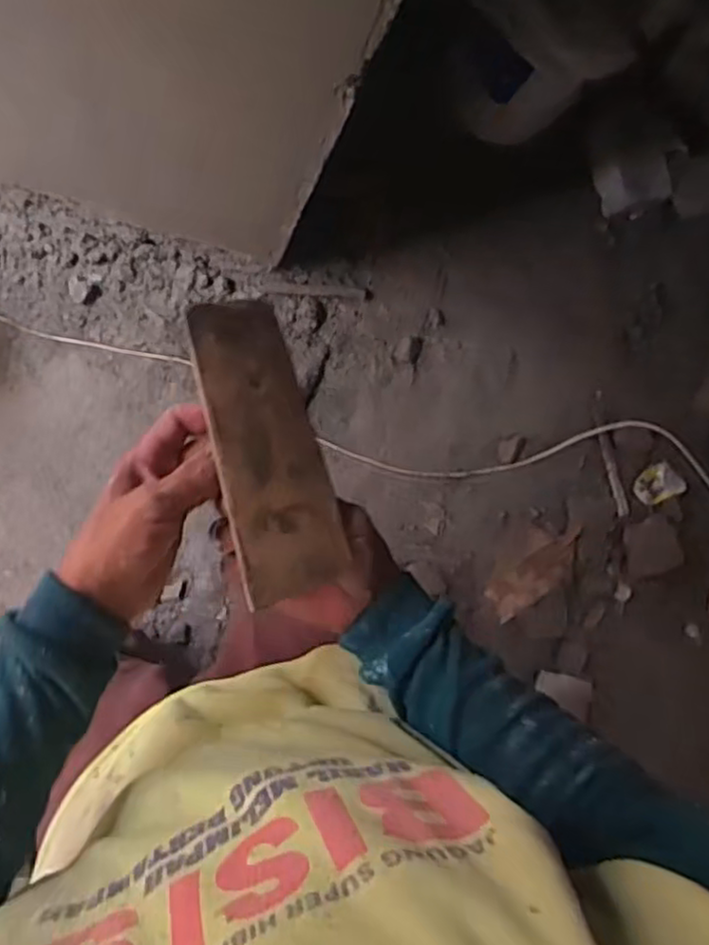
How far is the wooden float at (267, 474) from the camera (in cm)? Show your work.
Opposite edges: (228, 302), (304, 596)
True size ~ 18.4 cm
Size in the image = sqrt((304 - 228)**2 + (596 - 302)**2) = 304 px
Focal length ~ 700 px
Depth = focal length * true size / size in the image = 700 * 18.4 / 304 = 42.4 cm
